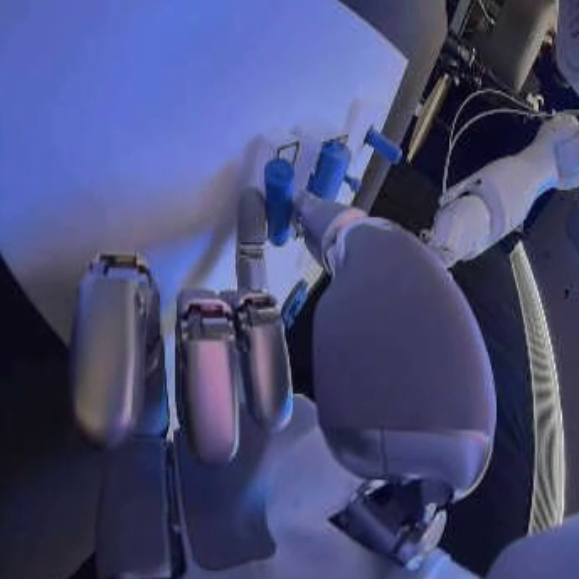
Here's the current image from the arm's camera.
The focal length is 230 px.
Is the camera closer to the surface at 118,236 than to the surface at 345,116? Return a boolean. True
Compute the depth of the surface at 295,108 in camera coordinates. 116 millimeters
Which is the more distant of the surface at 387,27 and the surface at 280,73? The surface at 387,27
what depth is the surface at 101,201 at 61 millimeters
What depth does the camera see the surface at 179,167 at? 82 millimeters
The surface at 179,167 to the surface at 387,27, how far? 214 millimeters
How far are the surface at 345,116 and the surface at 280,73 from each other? 98 millimeters
